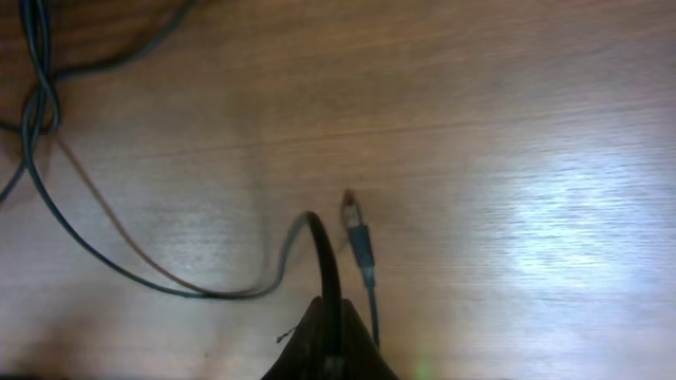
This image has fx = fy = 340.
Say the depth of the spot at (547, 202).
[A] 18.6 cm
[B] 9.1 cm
A
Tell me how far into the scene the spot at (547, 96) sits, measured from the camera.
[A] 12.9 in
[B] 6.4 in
B
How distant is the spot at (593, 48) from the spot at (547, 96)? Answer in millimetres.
26 mm.
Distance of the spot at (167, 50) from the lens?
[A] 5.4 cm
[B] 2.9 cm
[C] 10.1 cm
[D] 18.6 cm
D
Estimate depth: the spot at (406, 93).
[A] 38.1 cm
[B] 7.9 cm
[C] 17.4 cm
C
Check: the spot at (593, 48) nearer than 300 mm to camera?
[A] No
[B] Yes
B
